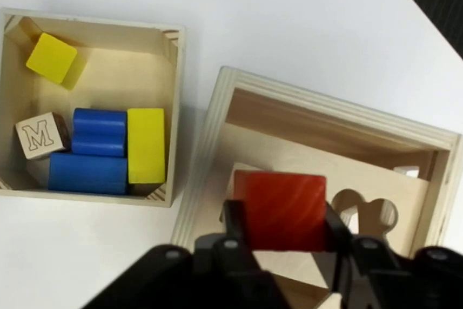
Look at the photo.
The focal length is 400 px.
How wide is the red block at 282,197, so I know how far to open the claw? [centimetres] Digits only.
3
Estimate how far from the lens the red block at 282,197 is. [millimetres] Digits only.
152
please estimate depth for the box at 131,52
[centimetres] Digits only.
34
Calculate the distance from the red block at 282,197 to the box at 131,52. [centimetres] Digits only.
24
